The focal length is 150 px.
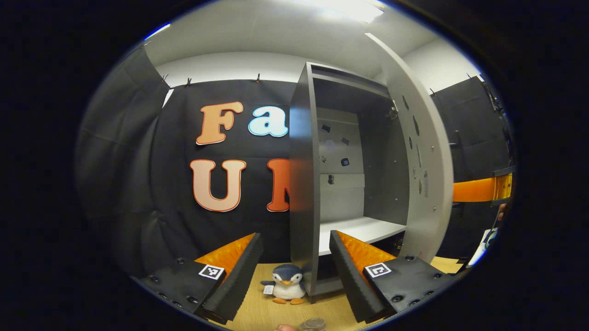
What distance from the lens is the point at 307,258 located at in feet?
1.06

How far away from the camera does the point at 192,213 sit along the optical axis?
0.64 m

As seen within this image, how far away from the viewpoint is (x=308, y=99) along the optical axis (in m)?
0.36

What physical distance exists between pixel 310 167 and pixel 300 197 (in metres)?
0.14

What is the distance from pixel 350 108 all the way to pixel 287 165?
470 millimetres

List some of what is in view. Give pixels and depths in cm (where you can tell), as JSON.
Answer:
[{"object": "cabinet", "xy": [303, 184], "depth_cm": 40.6}, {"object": "wooden table", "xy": [257, 312]}, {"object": "toy penguin", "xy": [286, 284]}, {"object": "bare white shelf", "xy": [359, 230], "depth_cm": 42.6}]

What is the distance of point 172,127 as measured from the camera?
0.68 m

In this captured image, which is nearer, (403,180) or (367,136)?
(403,180)

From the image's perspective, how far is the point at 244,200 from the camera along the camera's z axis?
0.68 m

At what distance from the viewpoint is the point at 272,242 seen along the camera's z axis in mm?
671

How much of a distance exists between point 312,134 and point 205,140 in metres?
0.65

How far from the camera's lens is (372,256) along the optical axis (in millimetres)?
83

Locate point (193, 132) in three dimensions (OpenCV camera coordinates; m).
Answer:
(-0.587, -0.229, 0.699)

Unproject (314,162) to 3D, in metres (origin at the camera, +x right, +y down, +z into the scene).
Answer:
(0.048, -0.011, 0.328)

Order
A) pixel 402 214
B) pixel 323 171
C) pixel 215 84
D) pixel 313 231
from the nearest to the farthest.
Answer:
pixel 313 231 → pixel 402 214 → pixel 323 171 → pixel 215 84

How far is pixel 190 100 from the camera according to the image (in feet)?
2.42

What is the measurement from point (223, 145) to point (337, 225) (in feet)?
2.27

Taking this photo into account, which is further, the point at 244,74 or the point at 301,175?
the point at 244,74
